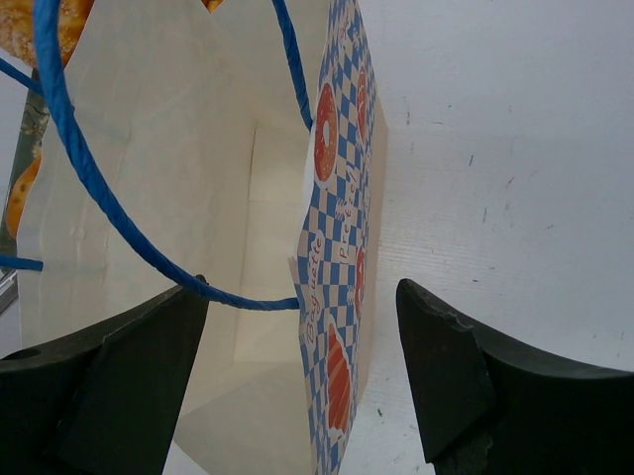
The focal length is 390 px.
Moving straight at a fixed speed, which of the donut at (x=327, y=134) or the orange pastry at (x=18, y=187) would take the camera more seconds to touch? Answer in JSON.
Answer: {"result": "the orange pastry"}
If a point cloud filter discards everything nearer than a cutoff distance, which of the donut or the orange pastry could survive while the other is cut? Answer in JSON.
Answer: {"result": "the orange pastry"}
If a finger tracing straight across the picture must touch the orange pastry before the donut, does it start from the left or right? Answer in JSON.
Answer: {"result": "left"}
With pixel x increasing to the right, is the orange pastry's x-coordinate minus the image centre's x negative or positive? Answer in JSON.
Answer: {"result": "negative"}
